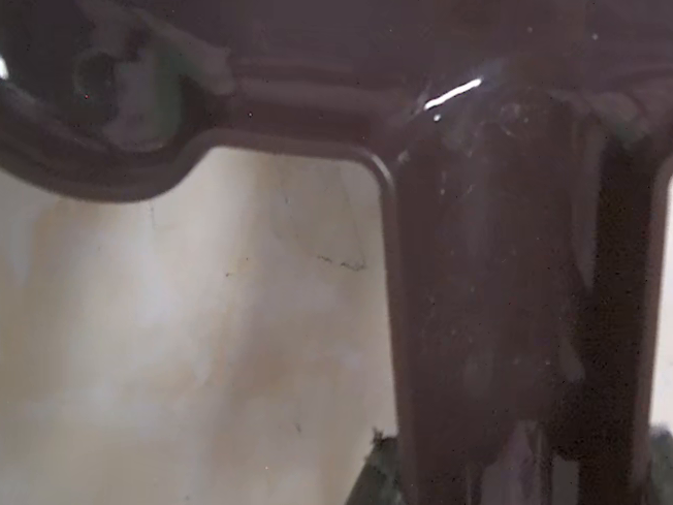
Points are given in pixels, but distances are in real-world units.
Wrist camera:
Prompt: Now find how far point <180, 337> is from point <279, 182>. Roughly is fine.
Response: 37 millimetres.

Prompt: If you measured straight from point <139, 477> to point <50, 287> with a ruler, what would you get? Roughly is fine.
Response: 42 millimetres.

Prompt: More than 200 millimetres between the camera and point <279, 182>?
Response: No.

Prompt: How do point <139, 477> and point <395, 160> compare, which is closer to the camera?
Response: Point <395, 160>.

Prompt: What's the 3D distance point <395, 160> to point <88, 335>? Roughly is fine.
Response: 106 millimetres.

